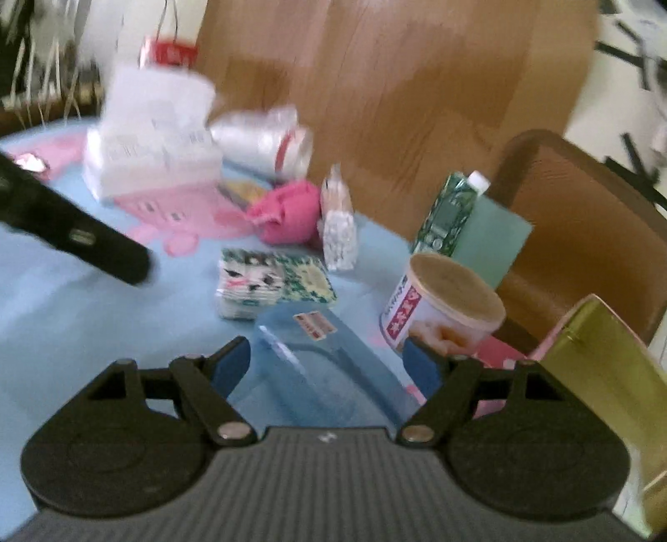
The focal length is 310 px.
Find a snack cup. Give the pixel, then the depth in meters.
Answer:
[442, 309], 0.185 meters

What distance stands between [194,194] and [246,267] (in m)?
0.173

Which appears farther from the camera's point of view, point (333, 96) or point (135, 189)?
point (333, 96)

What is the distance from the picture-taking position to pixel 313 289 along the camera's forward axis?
214 millimetres

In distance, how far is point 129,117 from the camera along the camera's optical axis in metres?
0.243

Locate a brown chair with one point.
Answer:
[584, 229]

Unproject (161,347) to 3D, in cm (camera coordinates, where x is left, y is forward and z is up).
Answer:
(9.6, 15.8, -4.7)

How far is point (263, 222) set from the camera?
0.828ft

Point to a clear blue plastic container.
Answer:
[329, 367]

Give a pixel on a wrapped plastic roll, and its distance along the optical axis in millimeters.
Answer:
(267, 142), 389 millimeters

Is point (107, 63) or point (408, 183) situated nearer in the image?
point (408, 183)

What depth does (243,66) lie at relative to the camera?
49.7 cm

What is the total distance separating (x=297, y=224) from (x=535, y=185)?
310mm

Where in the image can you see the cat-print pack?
(271, 284)

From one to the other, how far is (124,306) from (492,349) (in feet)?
0.974

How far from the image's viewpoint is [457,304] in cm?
19.3

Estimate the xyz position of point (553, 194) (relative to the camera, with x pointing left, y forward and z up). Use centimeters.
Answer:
(-29.4, 31.4, 9.1)

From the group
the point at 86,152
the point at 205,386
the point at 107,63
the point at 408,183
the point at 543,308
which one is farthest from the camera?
the point at 107,63

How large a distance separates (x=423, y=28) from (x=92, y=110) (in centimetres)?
75.9

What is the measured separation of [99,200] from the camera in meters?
0.232

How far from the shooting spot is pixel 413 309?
19.9 cm

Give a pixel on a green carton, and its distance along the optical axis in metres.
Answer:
(463, 221), 0.344 metres

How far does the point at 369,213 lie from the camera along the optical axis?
0.469 m
